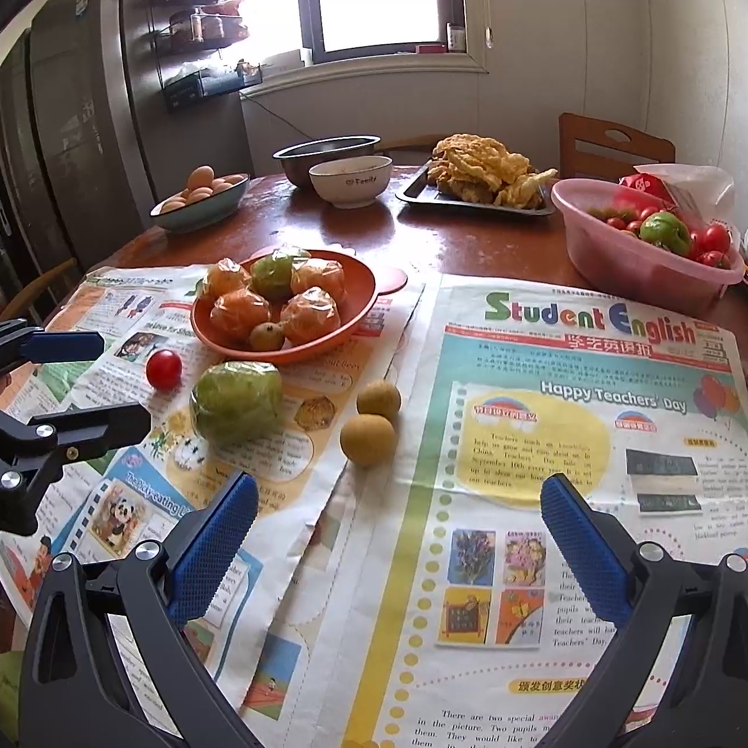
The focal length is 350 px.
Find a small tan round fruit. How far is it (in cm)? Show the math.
Pixel: (366, 437)
Opposite edges: (340, 440), (396, 440)
Span in pixels = 396 − 340 = 56 px
Physical span ≈ 2.6 cm
Depth = focal length × physical span / span in pixels = 350 × 2.6 / 56 = 16.2 cm
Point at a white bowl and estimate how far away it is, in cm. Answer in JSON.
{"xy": [346, 183], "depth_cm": 38.8}
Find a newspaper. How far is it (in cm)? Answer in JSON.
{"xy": [119, 499], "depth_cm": 15.6}
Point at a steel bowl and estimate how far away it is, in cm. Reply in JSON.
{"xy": [295, 159], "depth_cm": 45.8}
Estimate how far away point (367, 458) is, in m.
0.16
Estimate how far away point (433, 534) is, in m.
0.15
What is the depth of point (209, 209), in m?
0.44
